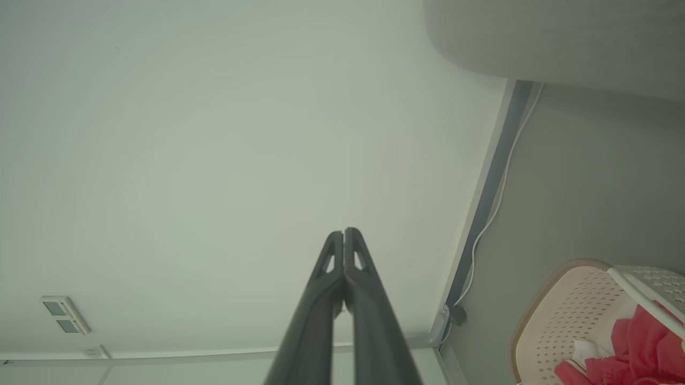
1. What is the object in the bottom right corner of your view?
It is a laundry-style basket with cloth in it.
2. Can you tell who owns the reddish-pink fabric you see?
No, the photo doesn't show that.
3. Any idea how far the basket at pixel (567,309) is from the spot at pixel (146,282) (millimeters)? A rough figure will do. Format: JSON
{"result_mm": 961}
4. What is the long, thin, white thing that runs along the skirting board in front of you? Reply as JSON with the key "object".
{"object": "cable"}
5. Depth estimate for the spot at pixel (146,282), please. Give it in millimeters. A rough figure will do. Format: JSON
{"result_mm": 728}
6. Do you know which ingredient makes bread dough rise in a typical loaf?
Yeast
